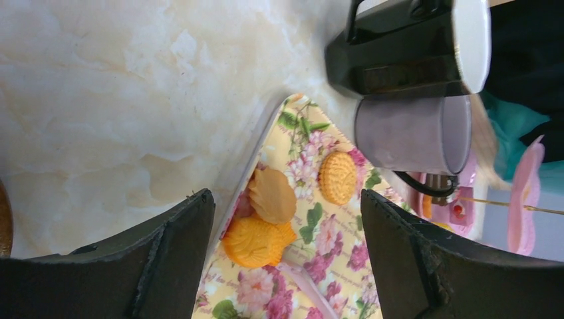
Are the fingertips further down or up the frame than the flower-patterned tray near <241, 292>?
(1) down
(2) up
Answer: 2
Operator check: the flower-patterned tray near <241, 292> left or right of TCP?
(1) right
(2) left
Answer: 2
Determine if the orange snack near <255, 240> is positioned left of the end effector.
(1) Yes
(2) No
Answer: 1
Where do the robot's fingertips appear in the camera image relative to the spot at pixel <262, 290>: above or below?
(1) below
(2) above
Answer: 2
